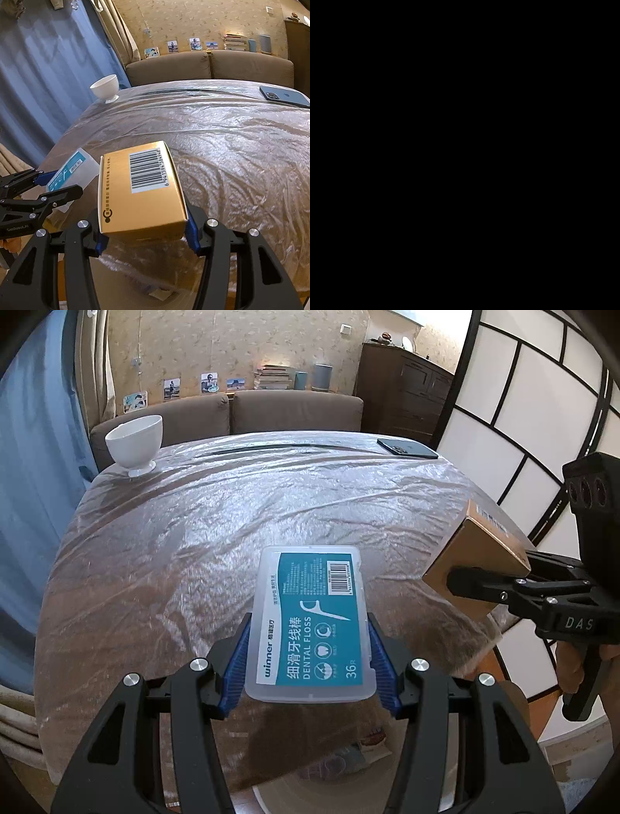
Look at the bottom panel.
Find the depth of the blue phone located at <407, 449>. [metres] Answer: 0.399 m
Tell me which of the table located at <232, 526> and the gold box located at <480, 558> is more distant from the lens. Answer: the table
Depth comparison between the brown sofa located at <271, 411> and the white footed bowl located at <135, 441>: which is farther? Answer: the brown sofa
How much distance separates the camera from the point at <357, 742>? [metres] Answer: 0.107 m
